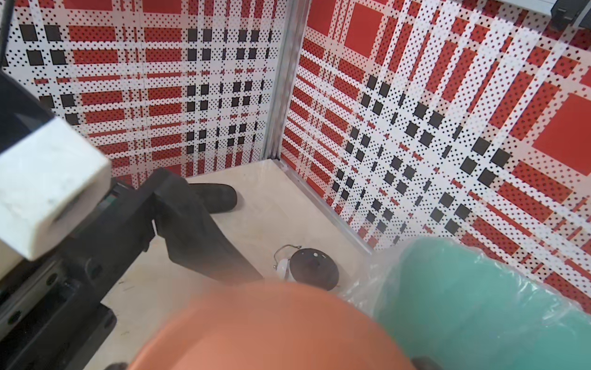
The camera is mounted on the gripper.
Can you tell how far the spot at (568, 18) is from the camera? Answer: 37.6 centimeters
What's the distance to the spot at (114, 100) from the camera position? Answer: 58.0 centimeters
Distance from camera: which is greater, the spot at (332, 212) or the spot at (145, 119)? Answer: the spot at (332, 212)
